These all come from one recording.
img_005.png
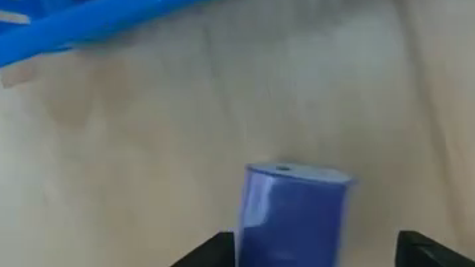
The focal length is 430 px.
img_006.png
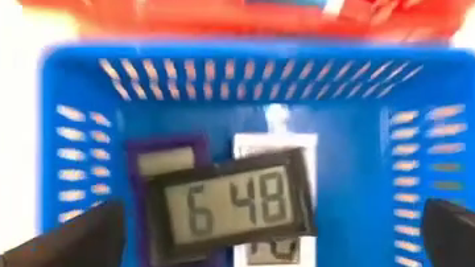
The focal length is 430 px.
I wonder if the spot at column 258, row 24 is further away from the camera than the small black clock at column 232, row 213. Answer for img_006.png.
no
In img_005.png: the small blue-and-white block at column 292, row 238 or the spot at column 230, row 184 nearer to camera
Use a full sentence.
Of the small blue-and-white block at column 292, row 238 and the spot at column 230, row 184, the shallower in depth is the small blue-and-white block at column 292, row 238.
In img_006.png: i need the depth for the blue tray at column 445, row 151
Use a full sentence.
The distance from the camera to the blue tray at column 445, row 151 comes out to 17.0 centimetres.
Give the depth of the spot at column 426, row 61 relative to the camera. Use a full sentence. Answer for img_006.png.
From where the picture was taken, the spot at column 426, row 61 is about 15.0 centimetres away.
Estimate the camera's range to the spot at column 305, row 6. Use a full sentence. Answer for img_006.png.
From the look of it, the spot at column 305, row 6 is 16.9 centimetres from the camera.
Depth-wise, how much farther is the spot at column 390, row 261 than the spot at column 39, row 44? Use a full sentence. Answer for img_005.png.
With the spot at column 39, row 44 set to zero depth, the spot at column 390, row 261 sits at 5.6 centimetres.
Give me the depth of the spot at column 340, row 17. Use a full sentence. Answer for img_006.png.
The distance between the lens and the spot at column 340, row 17 is 14.3 centimetres.
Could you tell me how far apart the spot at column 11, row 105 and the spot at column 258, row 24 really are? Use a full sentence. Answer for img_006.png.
The real-world distance between the spot at column 11, row 105 and the spot at column 258, row 24 is approximately 11.7 centimetres.
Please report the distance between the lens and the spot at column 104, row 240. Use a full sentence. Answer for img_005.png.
From where the picture was taken, the spot at column 104, row 240 is about 13.6 centimetres away.
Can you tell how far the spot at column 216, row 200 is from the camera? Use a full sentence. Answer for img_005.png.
Along the camera's viewing axis, the spot at column 216, row 200 is 13.3 centimetres out.
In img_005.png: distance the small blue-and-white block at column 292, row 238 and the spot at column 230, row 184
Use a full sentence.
Between the small blue-and-white block at column 292, row 238 and the spot at column 230, row 184, the distance is 3.3 centimetres.
